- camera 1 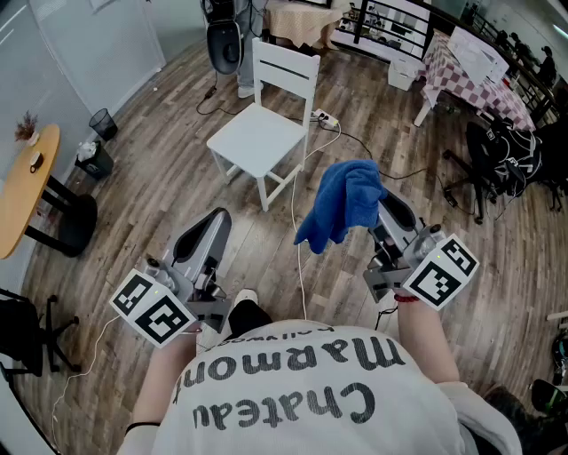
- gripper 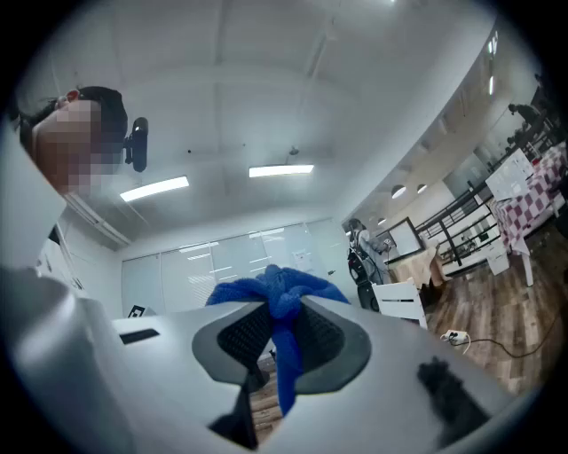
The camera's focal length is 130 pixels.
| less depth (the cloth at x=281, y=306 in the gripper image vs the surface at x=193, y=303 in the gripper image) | cloth at x=281, y=306 in the gripper image |
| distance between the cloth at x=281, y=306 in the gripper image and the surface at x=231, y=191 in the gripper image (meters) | 3.4 |
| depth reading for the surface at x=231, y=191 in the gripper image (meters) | 3.0 |
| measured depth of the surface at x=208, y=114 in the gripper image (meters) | 1.7 |
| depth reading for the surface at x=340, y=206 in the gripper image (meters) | 3.5 |
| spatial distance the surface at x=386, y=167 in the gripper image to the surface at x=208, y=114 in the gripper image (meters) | 3.4 |
